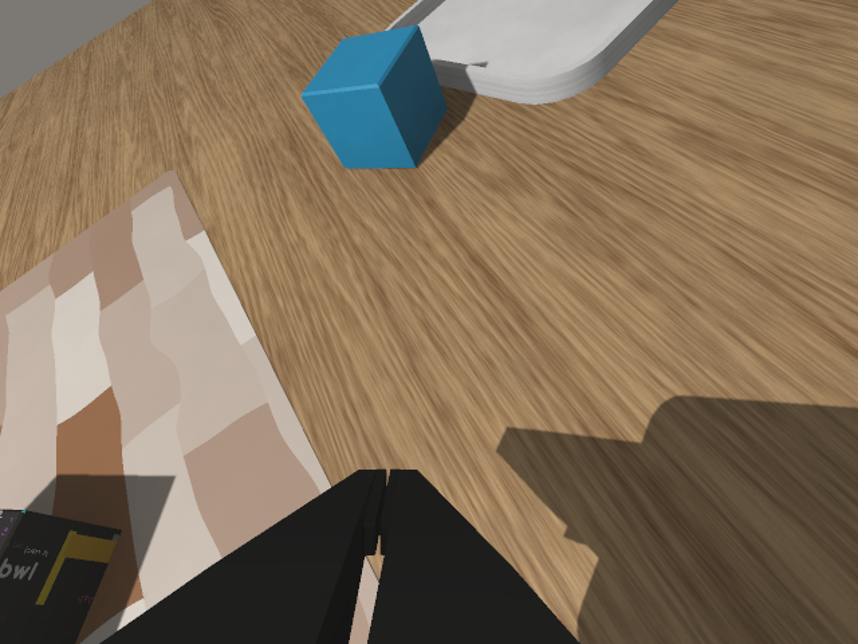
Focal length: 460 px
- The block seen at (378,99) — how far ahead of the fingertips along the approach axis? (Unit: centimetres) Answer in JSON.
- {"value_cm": 11.9}
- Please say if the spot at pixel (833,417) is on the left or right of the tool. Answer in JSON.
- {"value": "right"}
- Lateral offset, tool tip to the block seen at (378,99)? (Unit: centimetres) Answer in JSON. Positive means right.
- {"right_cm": -1.4}
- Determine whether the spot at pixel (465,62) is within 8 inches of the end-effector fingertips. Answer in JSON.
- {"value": false}
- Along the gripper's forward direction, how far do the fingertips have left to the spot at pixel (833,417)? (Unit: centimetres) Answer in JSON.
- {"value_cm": 1.3}
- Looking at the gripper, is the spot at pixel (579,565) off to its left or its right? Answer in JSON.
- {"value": "right"}
